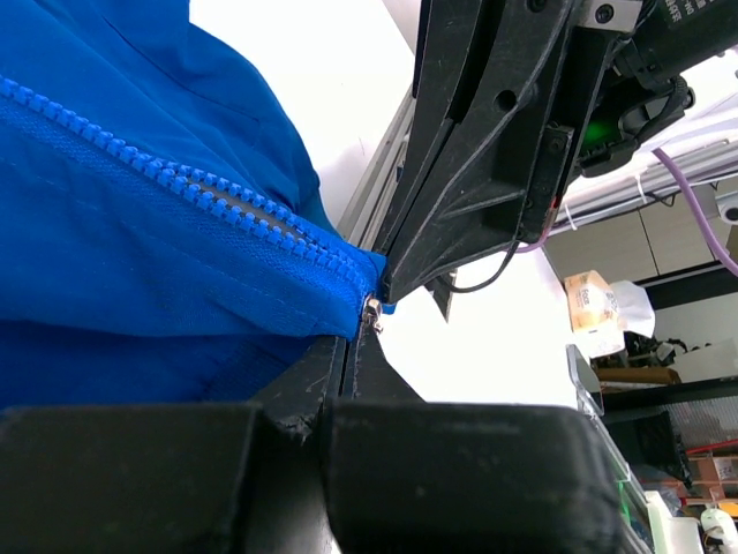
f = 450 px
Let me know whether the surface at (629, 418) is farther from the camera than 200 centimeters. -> yes
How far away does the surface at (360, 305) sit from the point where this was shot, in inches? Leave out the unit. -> 5.5
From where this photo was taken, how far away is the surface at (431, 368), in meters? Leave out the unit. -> 0.399
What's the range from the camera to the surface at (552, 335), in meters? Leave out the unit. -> 0.746
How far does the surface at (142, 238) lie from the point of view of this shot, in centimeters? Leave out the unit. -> 13.6
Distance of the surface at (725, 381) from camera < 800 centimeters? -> yes
